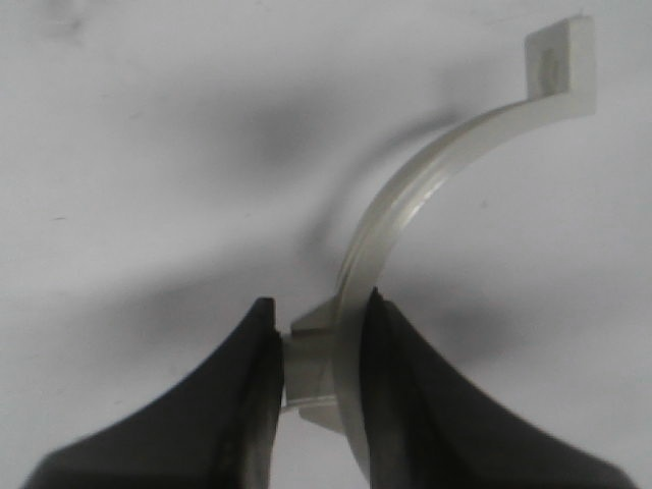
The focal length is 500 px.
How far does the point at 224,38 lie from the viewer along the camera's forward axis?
16.1 cm

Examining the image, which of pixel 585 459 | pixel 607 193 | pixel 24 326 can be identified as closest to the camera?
pixel 585 459

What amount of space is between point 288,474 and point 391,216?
0.358 feet

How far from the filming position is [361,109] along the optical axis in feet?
0.552

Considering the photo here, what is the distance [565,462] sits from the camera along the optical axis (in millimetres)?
62

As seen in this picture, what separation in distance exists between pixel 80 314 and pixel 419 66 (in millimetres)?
138

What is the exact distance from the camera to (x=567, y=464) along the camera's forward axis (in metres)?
0.062

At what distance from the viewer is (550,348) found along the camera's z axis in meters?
0.184

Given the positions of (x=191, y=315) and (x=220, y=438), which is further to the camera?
(x=191, y=315)

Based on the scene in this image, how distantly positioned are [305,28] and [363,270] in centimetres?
8.6

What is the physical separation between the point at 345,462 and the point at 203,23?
0.514ft

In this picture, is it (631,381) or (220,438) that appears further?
(631,381)

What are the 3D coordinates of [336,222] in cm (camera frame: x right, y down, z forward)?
(0.3, 0.0, 17.1)

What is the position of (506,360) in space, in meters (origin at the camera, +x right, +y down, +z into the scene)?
(0.064, 0.050, 0.180)

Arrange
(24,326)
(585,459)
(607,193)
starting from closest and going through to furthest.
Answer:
(585,459)
(24,326)
(607,193)

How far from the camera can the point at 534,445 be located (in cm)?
6.6

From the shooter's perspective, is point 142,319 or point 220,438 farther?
point 142,319

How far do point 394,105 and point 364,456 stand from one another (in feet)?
0.356

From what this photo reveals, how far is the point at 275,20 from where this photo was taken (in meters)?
0.162

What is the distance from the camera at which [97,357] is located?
6.52 inches

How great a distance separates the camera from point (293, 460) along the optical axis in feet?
0.583

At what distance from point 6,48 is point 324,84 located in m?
0.098

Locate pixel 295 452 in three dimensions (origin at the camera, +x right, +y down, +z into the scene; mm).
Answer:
(-11, 81, 177)
